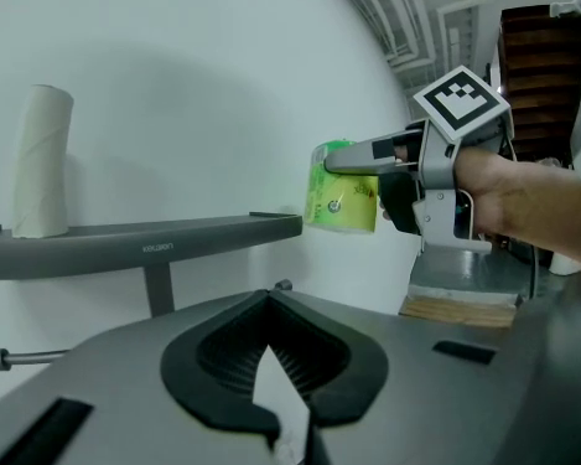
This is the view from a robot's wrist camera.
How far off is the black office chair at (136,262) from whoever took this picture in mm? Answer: No black office chair in view.
Find a dark grey holder shelf and give the pixel. Answer: (118,241)
